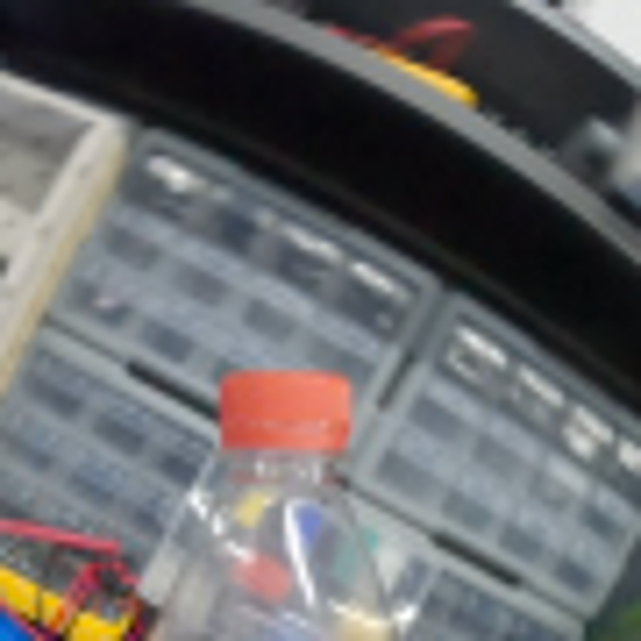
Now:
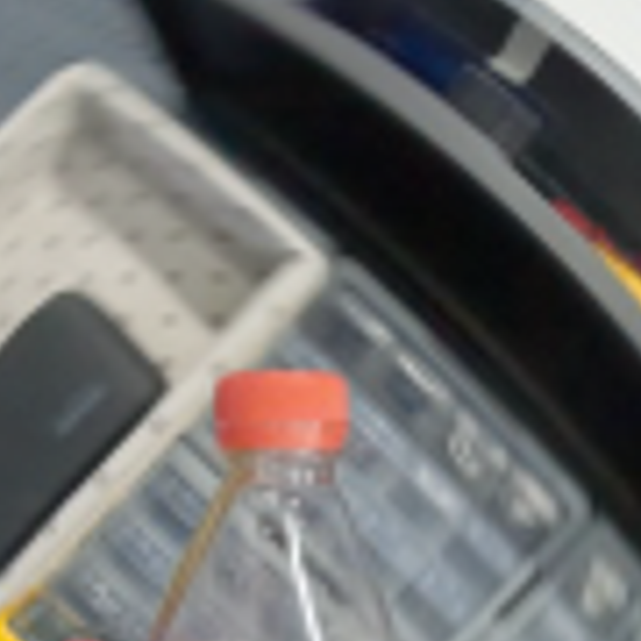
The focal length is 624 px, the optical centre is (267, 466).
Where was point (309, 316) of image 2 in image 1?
[126, 182]
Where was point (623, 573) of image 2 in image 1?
[495, 338]
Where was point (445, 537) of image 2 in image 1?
[305, 342]
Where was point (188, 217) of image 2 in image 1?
[9, 136]
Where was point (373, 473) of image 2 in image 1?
[222, 303]
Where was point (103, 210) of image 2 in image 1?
out of view
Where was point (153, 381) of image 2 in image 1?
out of view
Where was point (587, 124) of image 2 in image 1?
out of view
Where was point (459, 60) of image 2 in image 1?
out of view
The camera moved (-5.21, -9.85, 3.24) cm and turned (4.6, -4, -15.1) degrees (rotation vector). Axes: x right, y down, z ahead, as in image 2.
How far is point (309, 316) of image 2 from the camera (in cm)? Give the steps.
In image 1: (126, 182)
Lens distortion: too large to triangulate
Depth ≈ 45.9 cm
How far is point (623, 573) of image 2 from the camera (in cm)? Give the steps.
In image 1: (495, 338)
Lens distortion: too large to triangulate
Depth ≈ 44.9 cm
